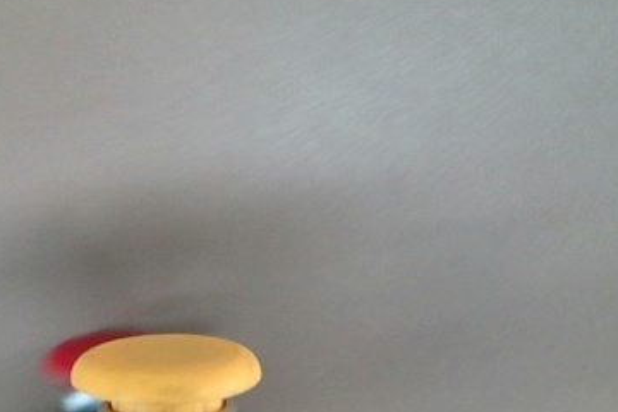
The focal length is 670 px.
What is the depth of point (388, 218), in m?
0.243
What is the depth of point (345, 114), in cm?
23.6
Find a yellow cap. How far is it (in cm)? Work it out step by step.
Position in the image: (170, 376)
Edges: (73, 370), (254, 385)
Apparent span = √((254 − 73)² + (385 − 370)²) = 182 px
Real span ≈ 3.9 cm
Distance = focal length × real span / apparent span = 670 × 3.9 / 182 = 14.4 cm
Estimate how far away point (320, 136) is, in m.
0.238
